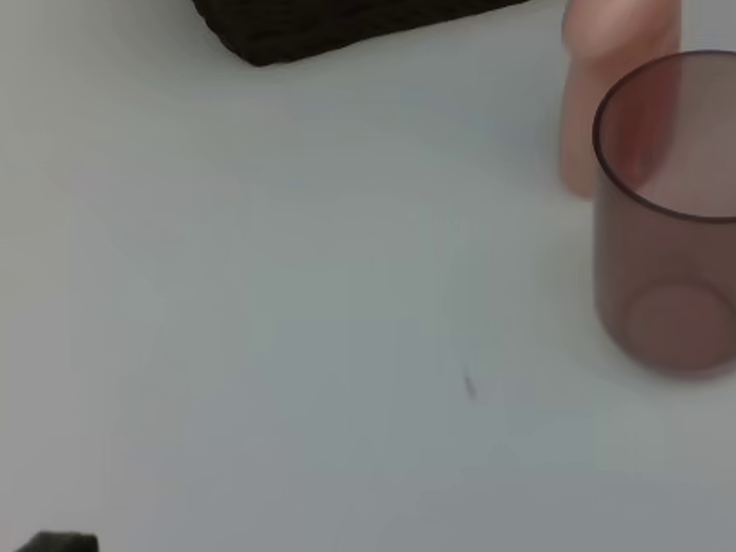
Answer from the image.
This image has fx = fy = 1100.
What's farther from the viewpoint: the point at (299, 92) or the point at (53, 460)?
The point at (299, 92).
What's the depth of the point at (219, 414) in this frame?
15.9 in.
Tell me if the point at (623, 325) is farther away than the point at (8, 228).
Nope.
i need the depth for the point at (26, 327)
17.1 in.
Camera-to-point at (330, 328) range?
16.6 in.
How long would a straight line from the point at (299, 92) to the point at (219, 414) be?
6.4 in.
